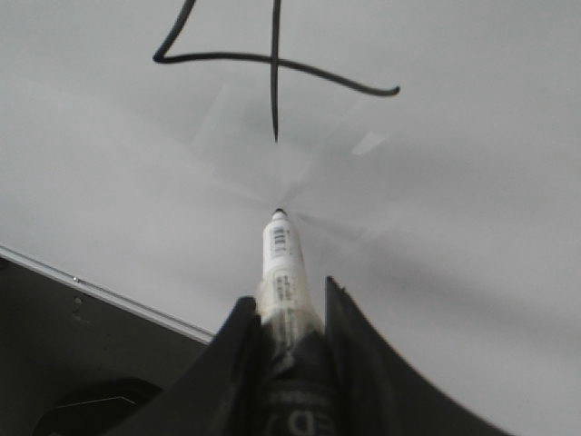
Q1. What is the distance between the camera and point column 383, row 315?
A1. It's 242 mm away.

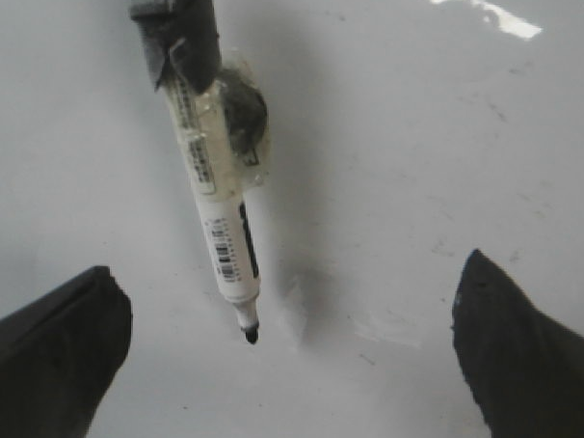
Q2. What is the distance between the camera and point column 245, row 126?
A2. It's 143 mm away.

